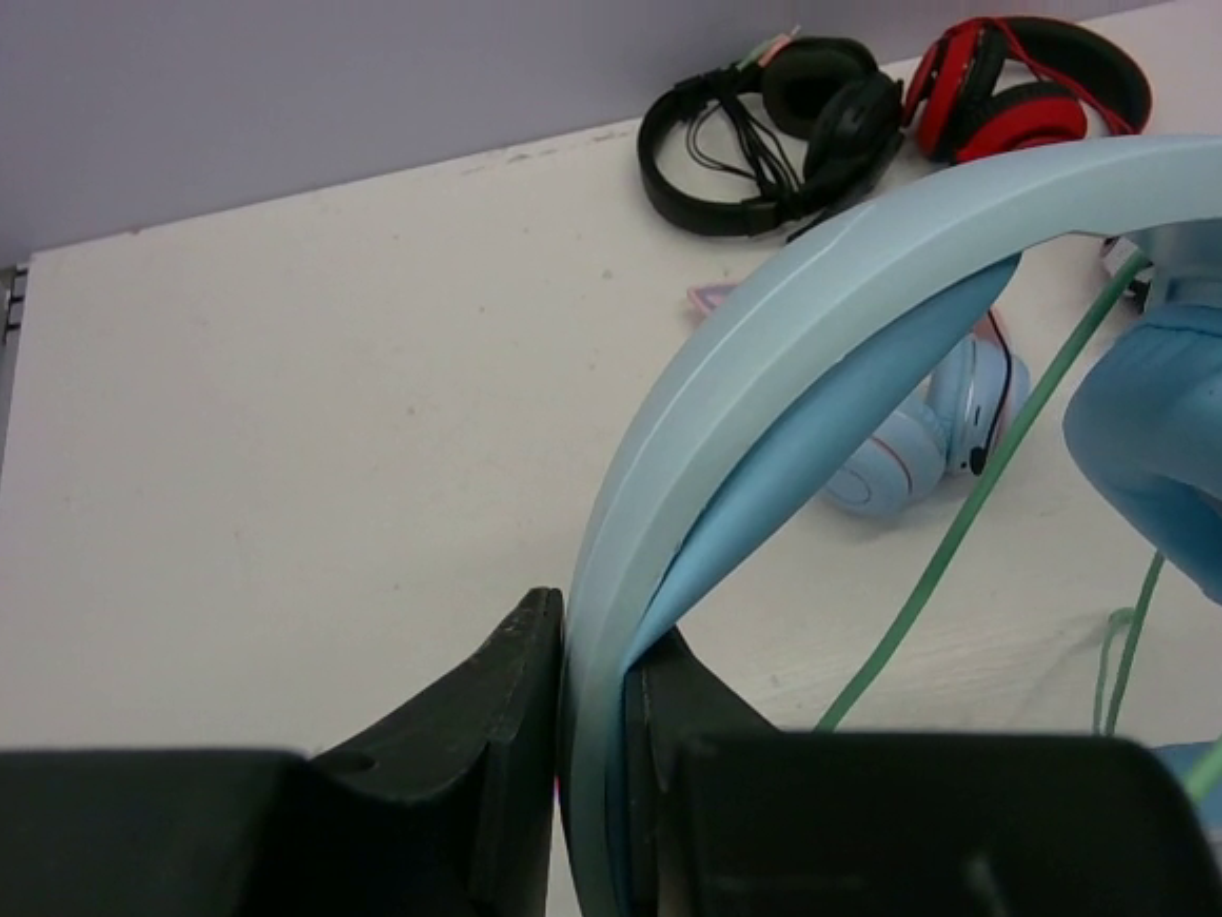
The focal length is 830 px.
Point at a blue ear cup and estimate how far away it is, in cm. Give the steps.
Location: (898, 464)
Endpoints: (851, 511), (939, 424)
Size in the image = √((939 − 851)² + (511 − 424)²) = 124 px
Real size ≈ 7.2 cm
Distance from the camera = focal length × real size ÷ size in the image = 830 × 7.2 ÷ 124 = 48.2 cm
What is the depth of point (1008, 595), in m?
0.49
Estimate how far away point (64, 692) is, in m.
0.52
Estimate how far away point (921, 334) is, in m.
0.10
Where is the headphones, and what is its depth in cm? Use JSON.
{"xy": [968, 125], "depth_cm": 57.2}
